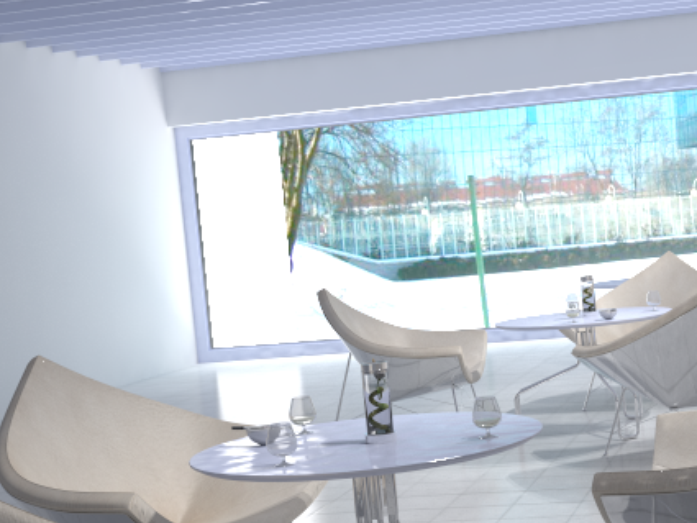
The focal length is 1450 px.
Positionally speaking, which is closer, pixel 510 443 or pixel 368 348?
pixel 510 443

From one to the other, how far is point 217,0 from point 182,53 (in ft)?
7.90

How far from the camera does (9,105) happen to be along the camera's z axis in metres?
10.1

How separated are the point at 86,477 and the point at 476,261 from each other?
968 cm

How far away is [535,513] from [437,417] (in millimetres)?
1381

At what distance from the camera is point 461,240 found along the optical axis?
13.5 metres

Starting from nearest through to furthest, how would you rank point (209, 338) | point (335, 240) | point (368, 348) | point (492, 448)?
point (492, 448), point (368, 348), point (209, 338), point (335, 240)

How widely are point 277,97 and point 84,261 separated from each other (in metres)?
2.25

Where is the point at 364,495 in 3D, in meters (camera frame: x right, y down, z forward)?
(0.04, 0.54, 3.38)

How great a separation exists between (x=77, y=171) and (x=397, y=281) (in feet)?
12.5

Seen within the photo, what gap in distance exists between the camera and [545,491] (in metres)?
5.32

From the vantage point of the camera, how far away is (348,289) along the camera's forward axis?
546 inches

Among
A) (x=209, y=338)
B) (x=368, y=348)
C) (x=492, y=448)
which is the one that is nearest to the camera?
(x=492, y=448)

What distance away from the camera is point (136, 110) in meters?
11.9

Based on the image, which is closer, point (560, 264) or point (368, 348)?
point (368, 348)

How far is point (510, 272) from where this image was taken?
1338 cm

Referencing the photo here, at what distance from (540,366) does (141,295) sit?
11.7 feet

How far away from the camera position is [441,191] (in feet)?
44.5

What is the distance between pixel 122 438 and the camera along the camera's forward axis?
4.17 m

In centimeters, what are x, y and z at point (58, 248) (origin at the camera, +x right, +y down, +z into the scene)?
(-201, -9, 1054)

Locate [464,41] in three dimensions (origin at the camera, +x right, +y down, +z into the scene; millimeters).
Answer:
(929, -1746, 11599)

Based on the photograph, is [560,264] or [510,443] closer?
[510,443]

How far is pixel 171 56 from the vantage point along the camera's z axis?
1158 centimetres
